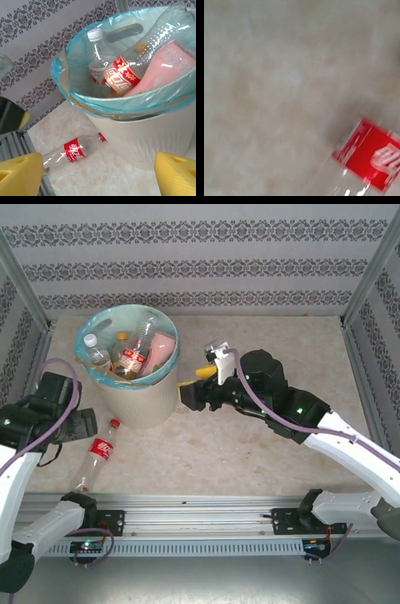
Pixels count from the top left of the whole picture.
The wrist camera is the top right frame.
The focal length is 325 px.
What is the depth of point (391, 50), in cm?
33.8
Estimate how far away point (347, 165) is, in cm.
27.8
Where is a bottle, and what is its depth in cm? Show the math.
Location: (363, 173)
Endpoints: (332, 154), (385, 190)
Size in pixels = √((385 − 332)² + (190 − 154)²) = 64 px
Actual size ≈ 5.7 cm
Depth = focal length × actual size ÷ size in pixels = 325 × 5.7 ÷ 64 = 28.9 cm
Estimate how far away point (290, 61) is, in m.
0.345
